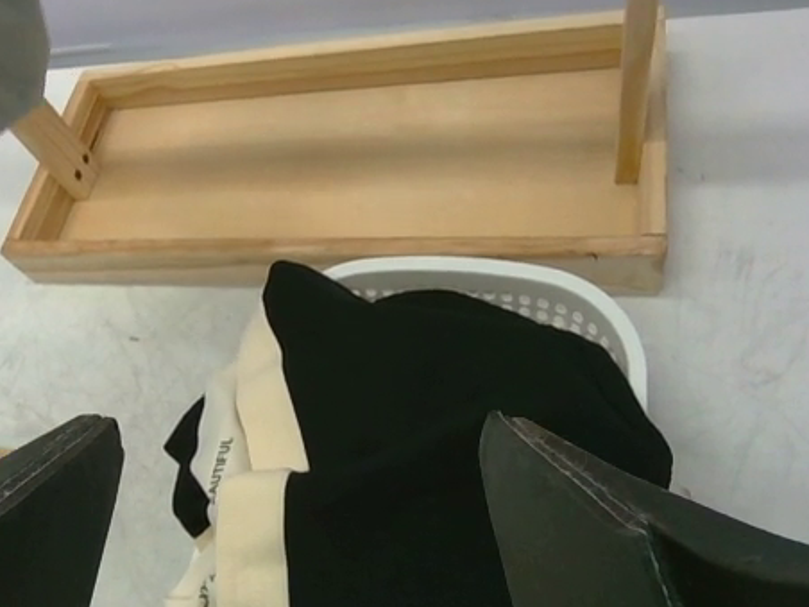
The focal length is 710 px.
Q: Is rightward gripper motion going to take it toward the black cloth at (398, 378)? True or false?
A: true
Q: Will the fingertips stop short of the black cloth at (398, 378) if the gripper is pushed forward 10 centimeters? True or false?
A: true
